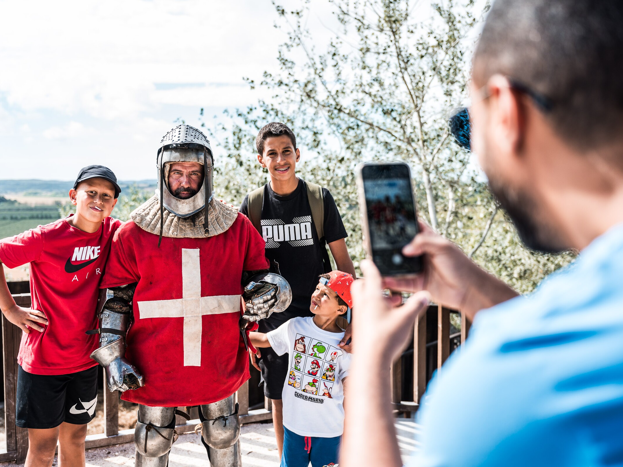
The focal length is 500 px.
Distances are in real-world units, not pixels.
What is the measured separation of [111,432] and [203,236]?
1.98 metres

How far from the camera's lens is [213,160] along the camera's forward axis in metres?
2.67

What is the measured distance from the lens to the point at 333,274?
263 cm

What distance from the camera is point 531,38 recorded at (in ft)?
1.91

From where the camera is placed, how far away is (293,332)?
104 inches

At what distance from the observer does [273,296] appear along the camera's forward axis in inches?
96.3

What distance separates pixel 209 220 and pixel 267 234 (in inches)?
22.9

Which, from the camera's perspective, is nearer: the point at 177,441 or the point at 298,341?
the point at 298,341

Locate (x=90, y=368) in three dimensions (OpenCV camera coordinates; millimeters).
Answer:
(-1204, 734, 2671)

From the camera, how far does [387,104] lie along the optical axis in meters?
6.91

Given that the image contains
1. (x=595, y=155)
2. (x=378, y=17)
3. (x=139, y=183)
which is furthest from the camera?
(x=139, y=183)

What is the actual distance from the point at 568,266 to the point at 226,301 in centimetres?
163

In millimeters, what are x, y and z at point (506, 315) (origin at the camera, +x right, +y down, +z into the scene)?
(204, 86, 528)

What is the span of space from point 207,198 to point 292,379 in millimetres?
1041

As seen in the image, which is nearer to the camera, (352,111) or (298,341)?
(298,341)

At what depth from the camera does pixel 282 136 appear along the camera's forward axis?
3.20 meters

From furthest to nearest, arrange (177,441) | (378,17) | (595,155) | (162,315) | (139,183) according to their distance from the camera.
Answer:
1. (139,183)
2. (378,17)
3. (177,441)
4. (162,315)
5. (595,155)

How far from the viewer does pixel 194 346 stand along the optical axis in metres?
2.44

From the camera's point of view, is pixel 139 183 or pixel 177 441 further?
pixel 139 183

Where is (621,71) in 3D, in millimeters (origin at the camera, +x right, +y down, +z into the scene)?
(321, -168, 526)

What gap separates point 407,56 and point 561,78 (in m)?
6.50

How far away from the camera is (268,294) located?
2432 millimetres

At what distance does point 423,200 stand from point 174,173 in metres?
6.53
